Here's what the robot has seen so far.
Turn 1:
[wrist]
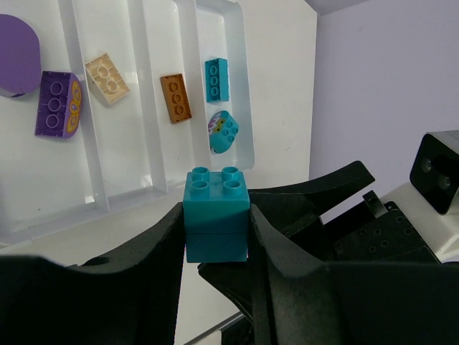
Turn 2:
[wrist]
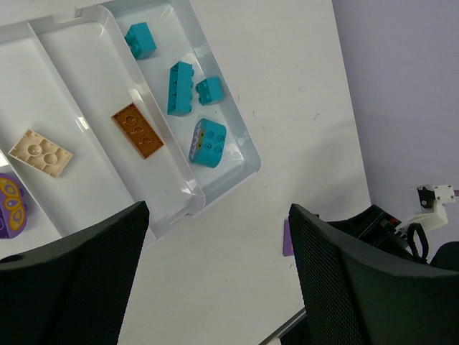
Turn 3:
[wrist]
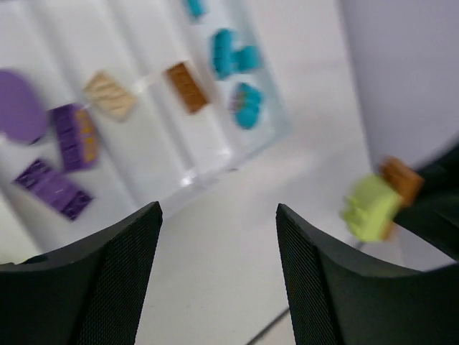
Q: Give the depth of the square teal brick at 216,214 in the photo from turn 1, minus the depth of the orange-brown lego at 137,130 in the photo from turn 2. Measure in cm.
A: -21.6 centimeters
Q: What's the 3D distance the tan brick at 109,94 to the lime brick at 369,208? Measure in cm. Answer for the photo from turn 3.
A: 29.9 centimeters
